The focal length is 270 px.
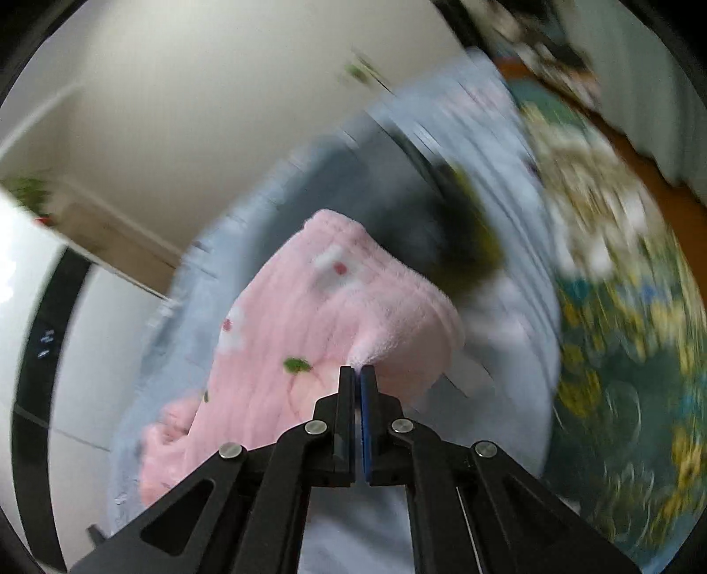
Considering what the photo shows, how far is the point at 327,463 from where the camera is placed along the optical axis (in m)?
0.07

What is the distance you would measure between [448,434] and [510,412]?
0.174ft

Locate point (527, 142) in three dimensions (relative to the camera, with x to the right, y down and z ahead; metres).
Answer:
(0.231, -0.211, 0.255)

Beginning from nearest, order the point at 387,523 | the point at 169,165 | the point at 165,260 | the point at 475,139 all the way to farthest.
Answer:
the point at 387,523 → the point at 475,139 → the point at 169,165 → the point at 165,260

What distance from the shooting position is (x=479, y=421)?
18.2 centimetres

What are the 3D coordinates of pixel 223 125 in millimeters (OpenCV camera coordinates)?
(-849, -1180, 1372)

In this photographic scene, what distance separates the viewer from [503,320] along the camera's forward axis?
205 millimetres

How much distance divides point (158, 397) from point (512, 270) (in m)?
0.87

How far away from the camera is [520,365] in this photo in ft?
0.59

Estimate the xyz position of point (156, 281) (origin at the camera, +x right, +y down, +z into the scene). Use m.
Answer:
(-2.122, -0.234, 2.411)

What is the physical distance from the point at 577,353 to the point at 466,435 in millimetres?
114

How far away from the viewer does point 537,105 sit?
0.911 feet

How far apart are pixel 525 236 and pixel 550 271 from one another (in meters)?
0.04

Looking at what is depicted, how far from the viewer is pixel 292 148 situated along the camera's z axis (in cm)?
161.0

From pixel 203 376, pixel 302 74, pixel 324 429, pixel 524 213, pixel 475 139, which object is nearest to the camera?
pixel 324 429

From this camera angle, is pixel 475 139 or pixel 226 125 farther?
pixel 226 125

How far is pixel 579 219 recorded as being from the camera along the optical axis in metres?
0.19

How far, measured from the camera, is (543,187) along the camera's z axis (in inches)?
8.76

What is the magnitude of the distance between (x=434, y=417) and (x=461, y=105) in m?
0.49

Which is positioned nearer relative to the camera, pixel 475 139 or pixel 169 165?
pixel 475 139

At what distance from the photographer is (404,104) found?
487 millimetres

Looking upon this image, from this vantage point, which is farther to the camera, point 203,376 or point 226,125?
point 226,125

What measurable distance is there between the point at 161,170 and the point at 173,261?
1243 millimetres
